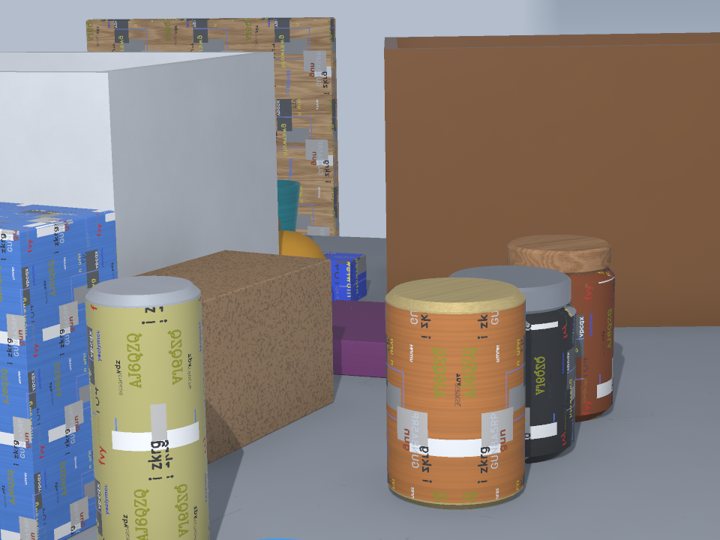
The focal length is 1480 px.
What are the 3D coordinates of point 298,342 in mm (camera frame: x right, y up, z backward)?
(-39, -45, -924)

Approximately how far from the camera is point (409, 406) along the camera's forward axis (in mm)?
764

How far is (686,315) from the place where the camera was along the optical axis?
1165mm

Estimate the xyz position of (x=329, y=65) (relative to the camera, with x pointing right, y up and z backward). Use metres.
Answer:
(-0.070, 0.469, -3.396)

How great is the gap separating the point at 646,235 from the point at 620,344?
9.7cm

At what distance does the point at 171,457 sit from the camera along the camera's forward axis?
674mm

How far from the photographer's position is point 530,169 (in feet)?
3.759

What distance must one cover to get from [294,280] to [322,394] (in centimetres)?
8.6

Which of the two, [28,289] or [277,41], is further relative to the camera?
[277,41]

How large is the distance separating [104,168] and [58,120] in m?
0.041

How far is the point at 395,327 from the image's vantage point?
76.5cm

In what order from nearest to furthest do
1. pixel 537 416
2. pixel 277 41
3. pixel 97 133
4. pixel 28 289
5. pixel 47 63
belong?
pixel 28 289, pixel 537 416, pixel 97 133, pixel 47 63, pixel 277 41

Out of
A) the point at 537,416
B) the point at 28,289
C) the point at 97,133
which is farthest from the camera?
the point at 97,133

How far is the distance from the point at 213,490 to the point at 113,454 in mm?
139

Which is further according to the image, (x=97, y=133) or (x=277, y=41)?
(x=277, y=41)

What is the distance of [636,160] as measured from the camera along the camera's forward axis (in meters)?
1.143

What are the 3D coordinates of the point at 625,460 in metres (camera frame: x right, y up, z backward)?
(0.152, -0.108, -0.844)

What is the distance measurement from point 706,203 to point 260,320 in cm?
42.9

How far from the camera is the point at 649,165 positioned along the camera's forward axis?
1.143m

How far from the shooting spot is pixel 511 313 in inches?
29.82

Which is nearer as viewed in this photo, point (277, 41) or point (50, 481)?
point (50, 481)

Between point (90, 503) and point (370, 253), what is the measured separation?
78.4cm

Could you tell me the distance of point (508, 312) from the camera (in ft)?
2.478
